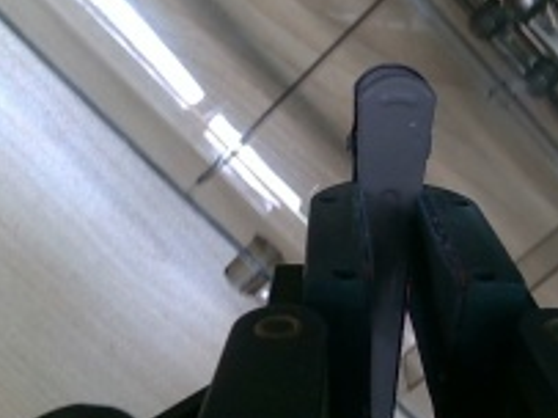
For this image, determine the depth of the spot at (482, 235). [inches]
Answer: Estimated at 3.2 in.
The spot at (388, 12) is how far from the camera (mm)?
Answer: The camera is 205 mm from the spot at (388, 12).
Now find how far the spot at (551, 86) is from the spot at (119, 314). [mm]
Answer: About 178 mm.
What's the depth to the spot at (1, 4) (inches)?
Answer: 8.4 in from the camera.
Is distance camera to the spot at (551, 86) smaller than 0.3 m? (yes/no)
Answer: Yes.
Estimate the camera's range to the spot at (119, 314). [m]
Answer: Roughly 0.229 m.
